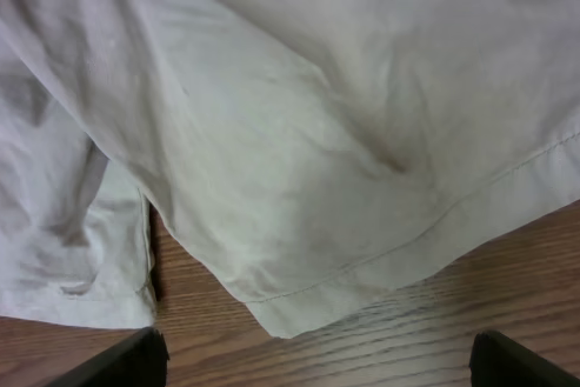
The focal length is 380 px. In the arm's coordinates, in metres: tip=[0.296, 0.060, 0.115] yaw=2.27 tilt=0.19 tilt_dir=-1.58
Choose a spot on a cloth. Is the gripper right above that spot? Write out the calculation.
Cloth: at (342, 135)
Where the gripper would land: (351, 206)
Offset right in the picture ≈ -0.006 m
Offset up in the picture ≈ 0.039 m
Picture right, in the arm's axes = (cos(yaw), sin(yaw)) = (cos(2.27), sin(2.27)) = (-0.644, 0.765)
Picture up, in the arm's axes = (-sin(yaw), cos(yaw)) = (-0.765, -0.644)
Move = offset right × picture right + offset up × picture up = -0.006 × (-0.644, 0.765) + 0.039 × (-0.765, -0.644) = (-0.026, -0.030) m
Target = tip + move = (0.296, 0.060) + (-0.026, -0.030) = (0.270, 0.030) m
Distance to move = √((-0.026)² + (-0.030)²) = 0.040 m
Lined up (within 0.02 m)? 0.040 ≥ 0.02, so no
